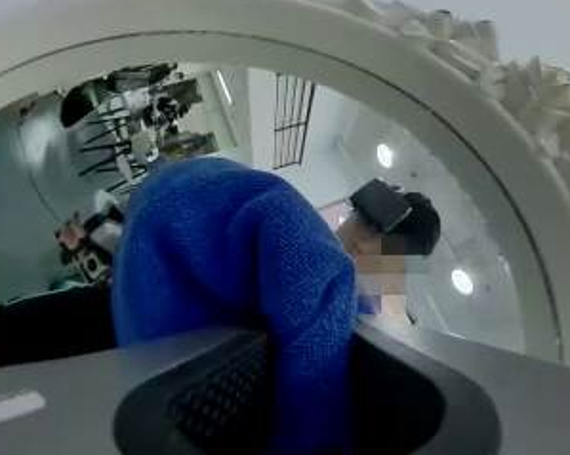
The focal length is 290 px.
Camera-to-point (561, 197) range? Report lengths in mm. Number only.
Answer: 114
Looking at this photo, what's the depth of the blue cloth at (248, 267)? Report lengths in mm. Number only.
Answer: 104
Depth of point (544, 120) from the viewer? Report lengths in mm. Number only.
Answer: 118
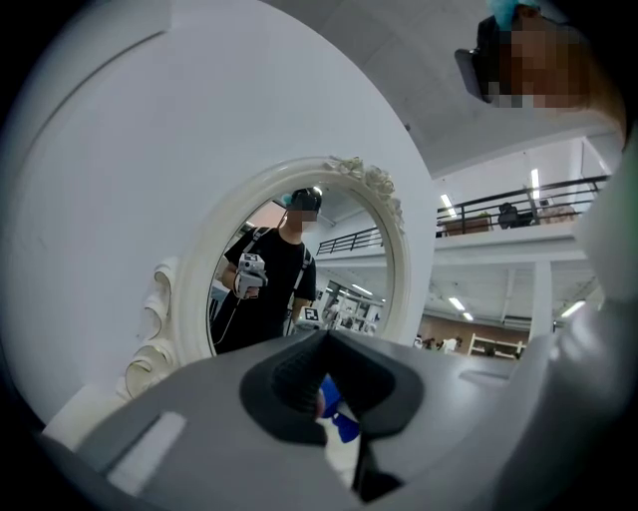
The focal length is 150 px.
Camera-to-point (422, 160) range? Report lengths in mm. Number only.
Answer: 675
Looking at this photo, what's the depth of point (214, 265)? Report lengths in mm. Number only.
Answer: 209
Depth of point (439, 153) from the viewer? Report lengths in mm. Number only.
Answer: 2483
